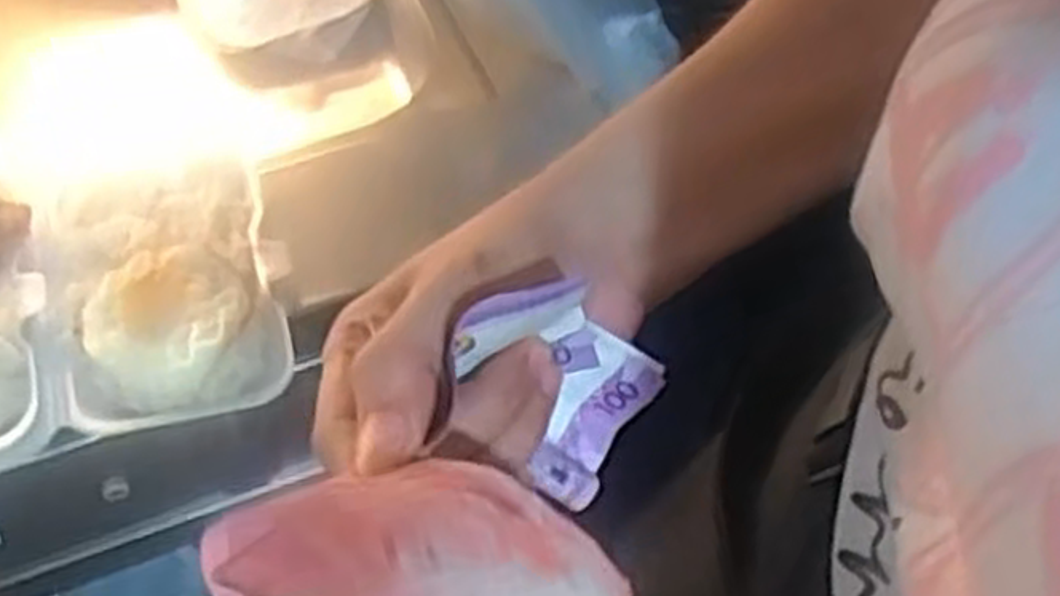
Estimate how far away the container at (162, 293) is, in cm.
64.9
